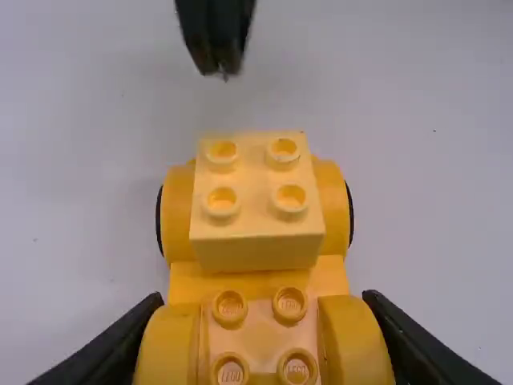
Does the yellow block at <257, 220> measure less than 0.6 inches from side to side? no
